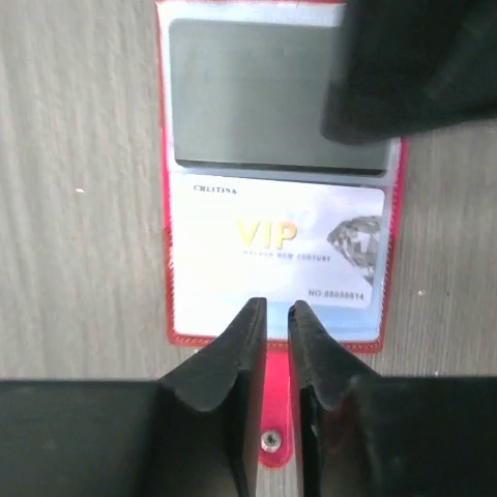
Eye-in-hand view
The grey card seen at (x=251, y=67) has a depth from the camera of 16.7 centimeters.
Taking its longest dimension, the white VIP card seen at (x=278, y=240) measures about 9.4 centimeters.
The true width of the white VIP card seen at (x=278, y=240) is 5.4 centimeters.
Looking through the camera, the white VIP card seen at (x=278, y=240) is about 19.4 centimeters away.
